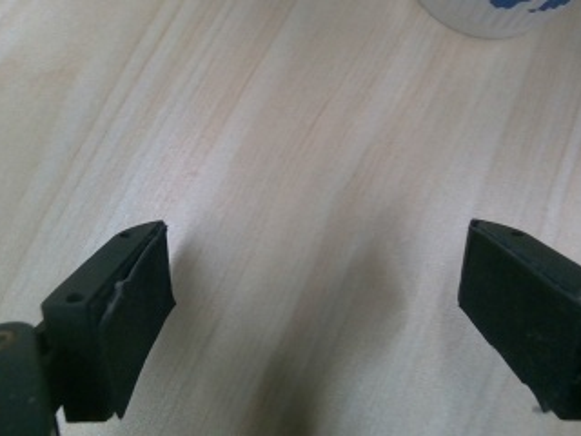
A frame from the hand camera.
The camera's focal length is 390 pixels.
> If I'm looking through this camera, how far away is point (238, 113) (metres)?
0.122
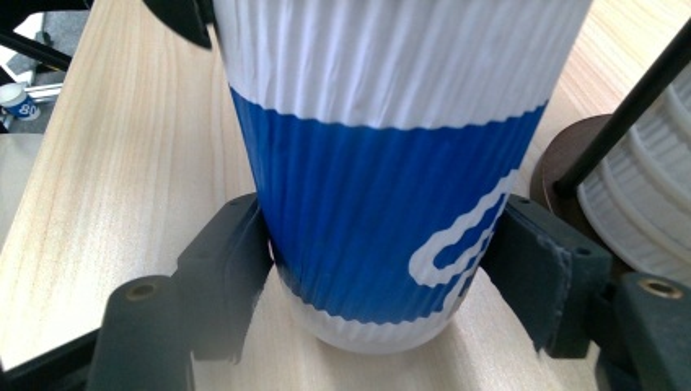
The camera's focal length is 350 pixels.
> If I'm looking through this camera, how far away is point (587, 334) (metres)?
0.060
